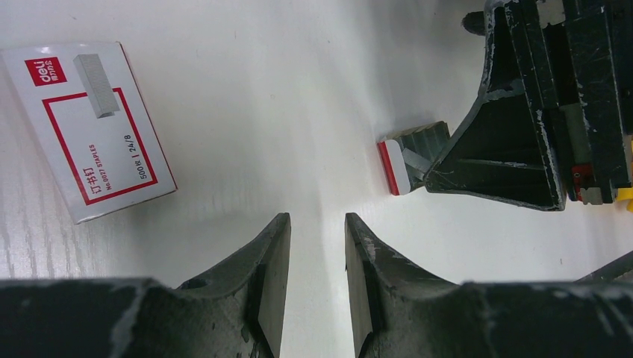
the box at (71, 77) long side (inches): 3
